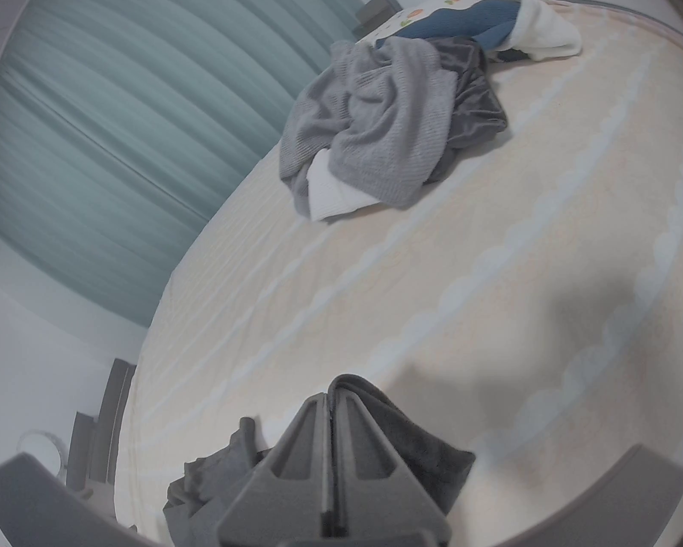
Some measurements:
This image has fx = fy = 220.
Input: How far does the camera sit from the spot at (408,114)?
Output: 14.8 centimeters
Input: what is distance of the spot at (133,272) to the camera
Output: 145.6 centimeters
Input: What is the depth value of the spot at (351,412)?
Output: 7.1 centimeters
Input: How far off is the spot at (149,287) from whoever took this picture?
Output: 160.2 centimeters
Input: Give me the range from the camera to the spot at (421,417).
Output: 10.2 centimeters
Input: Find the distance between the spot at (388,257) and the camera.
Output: 17.4 centimeters
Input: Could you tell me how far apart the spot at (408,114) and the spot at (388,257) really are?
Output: 11.4 centimeters
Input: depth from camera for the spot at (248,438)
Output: 14.8 centimeters
